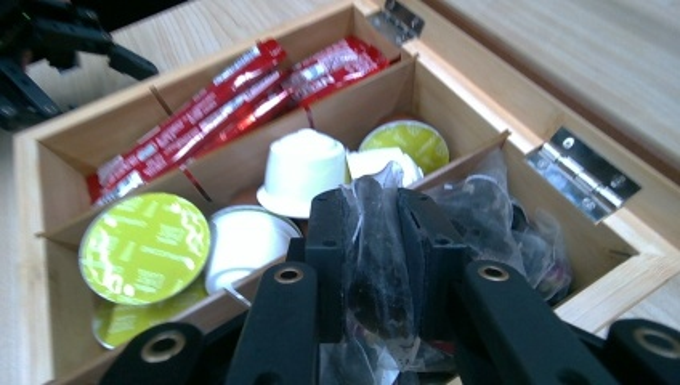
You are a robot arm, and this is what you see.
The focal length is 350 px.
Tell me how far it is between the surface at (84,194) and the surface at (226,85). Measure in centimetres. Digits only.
10.9

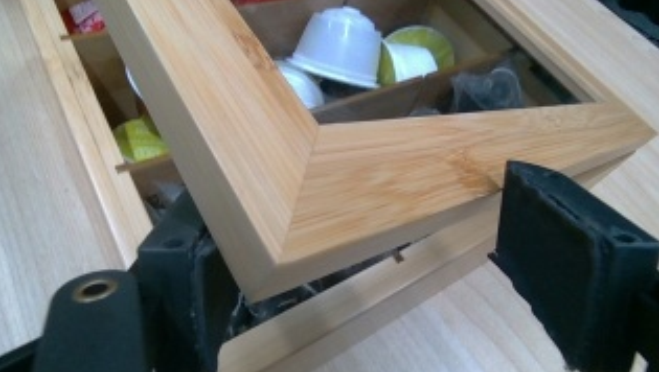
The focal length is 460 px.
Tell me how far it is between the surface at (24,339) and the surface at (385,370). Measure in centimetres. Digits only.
15.0

